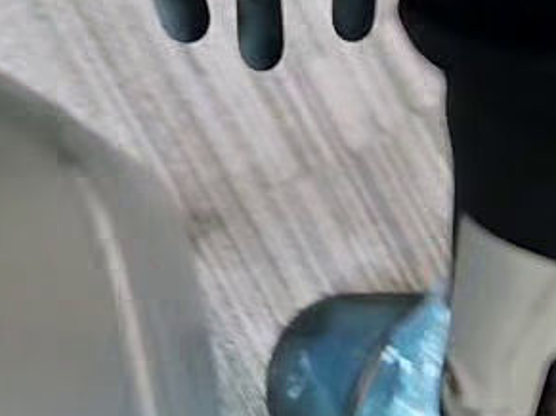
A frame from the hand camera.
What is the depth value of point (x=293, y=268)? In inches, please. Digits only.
23.4
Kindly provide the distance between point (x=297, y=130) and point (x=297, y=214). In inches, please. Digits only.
3.5
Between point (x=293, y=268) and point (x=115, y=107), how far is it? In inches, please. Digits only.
9.2
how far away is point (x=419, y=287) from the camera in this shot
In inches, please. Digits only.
25.0
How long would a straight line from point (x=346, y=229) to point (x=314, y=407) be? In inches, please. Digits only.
7.7
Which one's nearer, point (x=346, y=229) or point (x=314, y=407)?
point (x=314, y=407)
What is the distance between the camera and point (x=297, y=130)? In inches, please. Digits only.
23.8
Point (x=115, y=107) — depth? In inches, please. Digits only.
21.7
